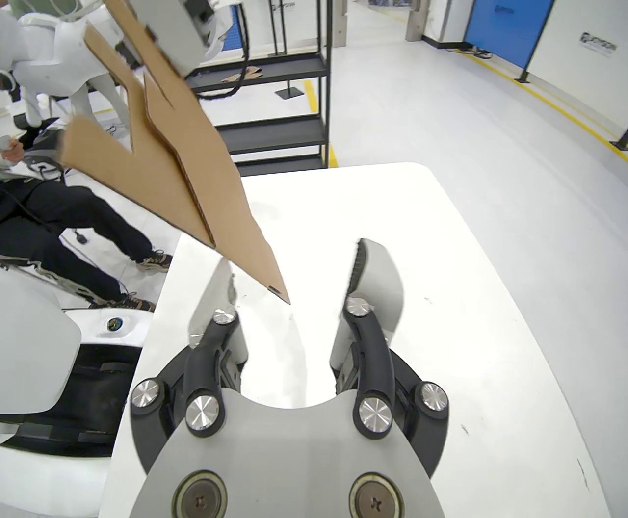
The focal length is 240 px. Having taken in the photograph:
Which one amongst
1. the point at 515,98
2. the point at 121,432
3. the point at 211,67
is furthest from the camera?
the point at 515,98

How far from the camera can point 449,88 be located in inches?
89.66

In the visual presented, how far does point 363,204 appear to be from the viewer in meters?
0.500

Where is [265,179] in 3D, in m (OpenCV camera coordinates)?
(-0.080, -0.195, 0.591)

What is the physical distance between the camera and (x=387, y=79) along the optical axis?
254.8 centimetres

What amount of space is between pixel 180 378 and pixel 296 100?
2.804 meters

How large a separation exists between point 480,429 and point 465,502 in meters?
0.077

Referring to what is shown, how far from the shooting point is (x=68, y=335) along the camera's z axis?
0.379 metres

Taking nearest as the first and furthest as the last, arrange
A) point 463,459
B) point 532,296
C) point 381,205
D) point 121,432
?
point 463,459 < point 121,432 < point 381,205 < point 532,296

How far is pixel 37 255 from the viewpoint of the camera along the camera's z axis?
740 mm

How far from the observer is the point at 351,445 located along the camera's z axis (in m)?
0.055

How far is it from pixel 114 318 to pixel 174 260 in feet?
1.484

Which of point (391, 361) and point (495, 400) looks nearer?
point (391, 361)

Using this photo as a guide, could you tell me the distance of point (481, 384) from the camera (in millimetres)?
288

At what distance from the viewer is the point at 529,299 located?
989 millimetres

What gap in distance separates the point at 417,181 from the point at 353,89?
2590 mm

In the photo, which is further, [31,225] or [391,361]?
[31,225]

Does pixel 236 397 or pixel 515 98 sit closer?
pixel 236 397

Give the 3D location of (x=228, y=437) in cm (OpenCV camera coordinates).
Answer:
(-1.6, 4.4, 5.7)

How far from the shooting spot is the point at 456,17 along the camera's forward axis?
2774mm

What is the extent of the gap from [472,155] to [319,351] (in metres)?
2.011

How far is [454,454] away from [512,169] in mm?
1974

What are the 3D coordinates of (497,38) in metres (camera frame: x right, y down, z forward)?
(2.514, -2.724, 2.467)
